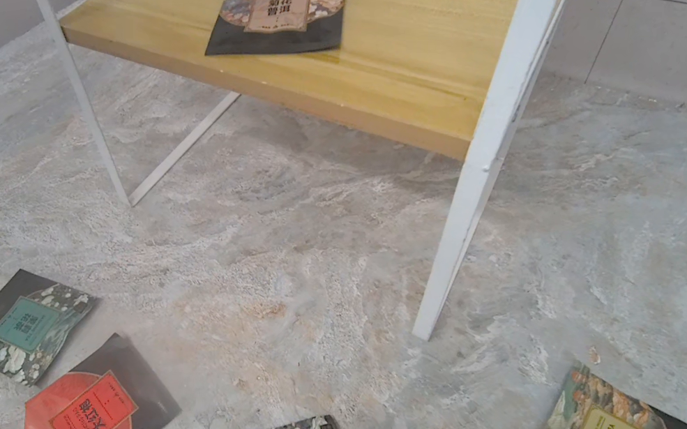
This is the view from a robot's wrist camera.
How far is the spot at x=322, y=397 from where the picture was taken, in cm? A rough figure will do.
31 cm.
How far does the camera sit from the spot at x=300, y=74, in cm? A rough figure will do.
26 cm.
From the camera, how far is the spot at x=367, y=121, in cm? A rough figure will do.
24 cm.
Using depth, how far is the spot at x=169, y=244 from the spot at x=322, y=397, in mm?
190 mm.
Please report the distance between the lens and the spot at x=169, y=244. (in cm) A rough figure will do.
40 cm.
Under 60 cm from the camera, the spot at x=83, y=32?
Yes.
